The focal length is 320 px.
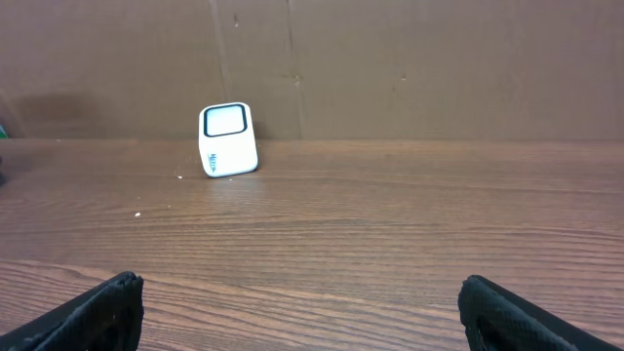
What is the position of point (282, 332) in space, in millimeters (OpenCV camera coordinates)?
(-23, 136, 270)

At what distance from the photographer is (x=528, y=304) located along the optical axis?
0.240ft

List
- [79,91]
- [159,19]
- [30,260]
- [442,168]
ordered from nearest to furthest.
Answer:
1. [30,260]
2. [442,168]
3. [159,19]
4. [79,91]

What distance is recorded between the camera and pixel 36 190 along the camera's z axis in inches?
21.22

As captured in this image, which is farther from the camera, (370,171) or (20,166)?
(20,166)

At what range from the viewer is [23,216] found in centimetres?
46.6

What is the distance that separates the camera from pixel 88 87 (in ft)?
2.299

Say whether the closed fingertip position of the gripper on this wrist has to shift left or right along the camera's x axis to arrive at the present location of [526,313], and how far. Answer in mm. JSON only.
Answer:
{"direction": "right", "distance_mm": 48}

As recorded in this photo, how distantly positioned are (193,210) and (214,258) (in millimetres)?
116

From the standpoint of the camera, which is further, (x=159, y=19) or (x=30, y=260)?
(x=159, y=19)

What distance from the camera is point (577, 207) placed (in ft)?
1.260

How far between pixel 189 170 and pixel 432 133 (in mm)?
445

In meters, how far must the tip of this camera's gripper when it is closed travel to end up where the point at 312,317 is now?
0.208

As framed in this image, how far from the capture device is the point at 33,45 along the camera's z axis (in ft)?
2.228

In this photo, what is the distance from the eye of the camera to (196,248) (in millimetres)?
375

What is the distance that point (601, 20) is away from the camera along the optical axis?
0.452 m

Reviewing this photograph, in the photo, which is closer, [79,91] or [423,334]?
[423,334]

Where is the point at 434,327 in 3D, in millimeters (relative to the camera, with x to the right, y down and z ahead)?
(105, 128, 262)

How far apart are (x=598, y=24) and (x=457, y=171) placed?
287 mm

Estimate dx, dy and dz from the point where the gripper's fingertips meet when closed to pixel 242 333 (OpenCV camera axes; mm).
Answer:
(-58, 103, 177)

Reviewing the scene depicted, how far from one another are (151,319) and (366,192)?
0.298m

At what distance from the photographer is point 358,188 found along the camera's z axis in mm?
462

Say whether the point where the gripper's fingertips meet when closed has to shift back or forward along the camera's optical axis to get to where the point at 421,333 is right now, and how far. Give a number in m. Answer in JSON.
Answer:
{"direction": "forward", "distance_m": 0.163}

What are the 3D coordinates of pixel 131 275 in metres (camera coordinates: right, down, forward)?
(-0.051, 0.029, 0.090)

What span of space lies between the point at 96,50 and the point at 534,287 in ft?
2.724

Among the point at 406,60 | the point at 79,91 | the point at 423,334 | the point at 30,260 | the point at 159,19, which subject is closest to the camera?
the point at 423,334

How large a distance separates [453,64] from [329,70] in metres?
0.209
